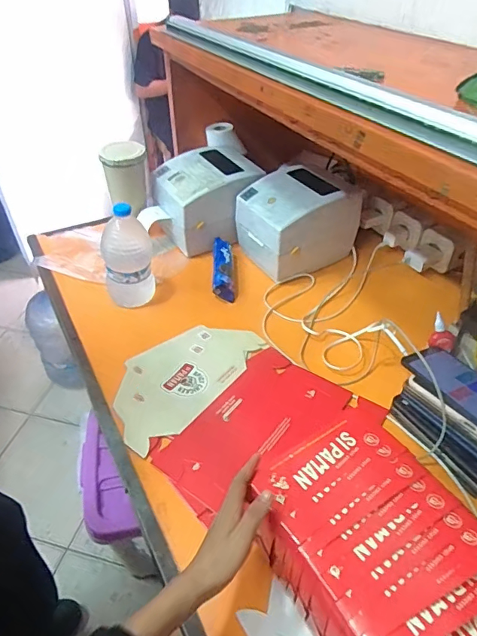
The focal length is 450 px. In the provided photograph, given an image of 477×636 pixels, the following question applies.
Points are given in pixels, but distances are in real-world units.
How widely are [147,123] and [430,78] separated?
2313 mm

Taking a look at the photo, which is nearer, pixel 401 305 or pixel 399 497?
pixel 399 497

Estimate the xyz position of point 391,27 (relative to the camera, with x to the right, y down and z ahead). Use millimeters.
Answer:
(307, -582, 894)

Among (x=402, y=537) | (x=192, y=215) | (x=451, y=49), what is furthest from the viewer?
(x=192, y=215)

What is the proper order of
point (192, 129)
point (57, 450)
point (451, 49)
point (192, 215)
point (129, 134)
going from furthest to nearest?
point (129, 134)
point (57, 450)
point (192, 129)
point (192, 215)
point (451, 49)

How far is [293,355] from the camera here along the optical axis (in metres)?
0.791

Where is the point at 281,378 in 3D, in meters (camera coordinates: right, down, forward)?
(0.072, 0.101, 0.742)

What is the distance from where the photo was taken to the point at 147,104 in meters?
2.575

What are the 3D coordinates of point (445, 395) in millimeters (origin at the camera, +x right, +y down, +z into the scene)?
(279, 105, 602)

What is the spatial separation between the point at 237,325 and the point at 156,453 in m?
0.315

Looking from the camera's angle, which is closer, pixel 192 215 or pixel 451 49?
pixel 451 49

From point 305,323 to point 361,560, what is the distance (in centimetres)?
49.1

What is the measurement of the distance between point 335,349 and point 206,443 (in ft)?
0.965

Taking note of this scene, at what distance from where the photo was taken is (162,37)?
0.935 metres

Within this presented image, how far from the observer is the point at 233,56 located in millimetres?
693

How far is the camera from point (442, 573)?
394 mm

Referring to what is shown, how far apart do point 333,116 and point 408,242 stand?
517 millimetres

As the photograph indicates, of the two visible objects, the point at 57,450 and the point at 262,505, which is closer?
the point at 262,505

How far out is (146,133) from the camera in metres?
2.650

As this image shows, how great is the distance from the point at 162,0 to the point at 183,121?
1.818 metres

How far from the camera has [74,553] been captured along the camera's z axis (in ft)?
4.330

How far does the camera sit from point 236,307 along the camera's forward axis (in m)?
0.908

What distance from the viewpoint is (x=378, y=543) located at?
1.371 ft
